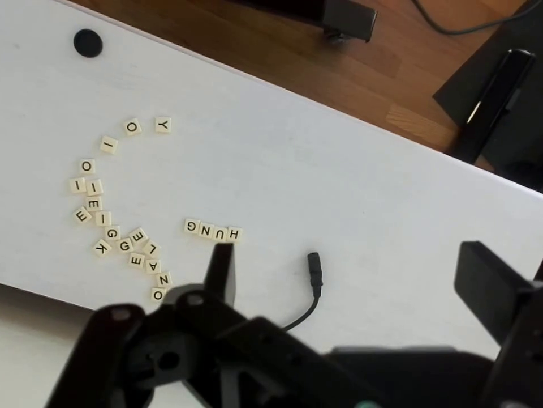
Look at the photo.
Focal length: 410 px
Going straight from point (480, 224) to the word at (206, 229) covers 15.2 inches.
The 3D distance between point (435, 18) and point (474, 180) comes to 29.6 inches.
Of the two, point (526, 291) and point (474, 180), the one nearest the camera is point (526, 291).
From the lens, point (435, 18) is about 45.0 inches away.
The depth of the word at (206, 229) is 21.7 inches.
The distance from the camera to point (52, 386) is 22.4 inches.
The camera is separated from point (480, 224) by 23.3 inches.
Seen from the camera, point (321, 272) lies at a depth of 21.9 inches.
